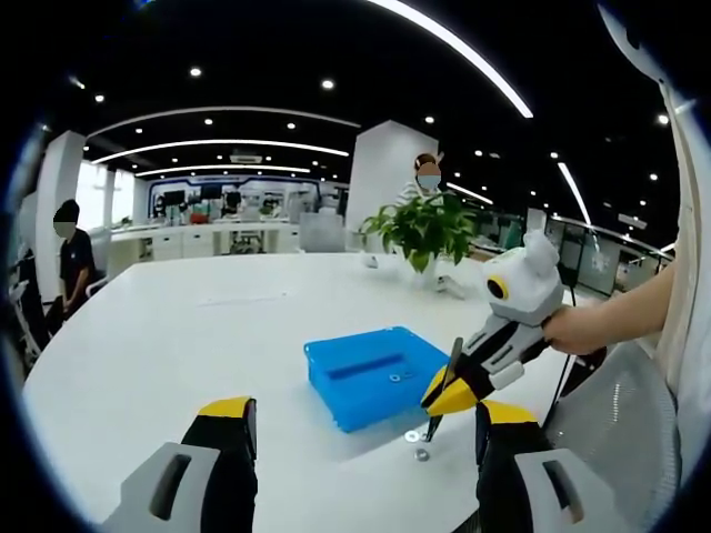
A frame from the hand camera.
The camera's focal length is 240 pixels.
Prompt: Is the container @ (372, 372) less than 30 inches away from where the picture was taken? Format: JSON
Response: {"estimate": true}

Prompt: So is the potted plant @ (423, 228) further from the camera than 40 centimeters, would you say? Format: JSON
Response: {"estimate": true}

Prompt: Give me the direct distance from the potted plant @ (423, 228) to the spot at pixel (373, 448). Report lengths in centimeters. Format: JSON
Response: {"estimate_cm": 60.0}

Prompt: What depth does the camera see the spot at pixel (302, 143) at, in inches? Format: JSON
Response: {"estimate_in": 155.1}

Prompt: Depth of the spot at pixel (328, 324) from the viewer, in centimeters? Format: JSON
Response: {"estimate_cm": 46.4}

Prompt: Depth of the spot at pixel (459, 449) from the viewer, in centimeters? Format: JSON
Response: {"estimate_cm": 20.3}

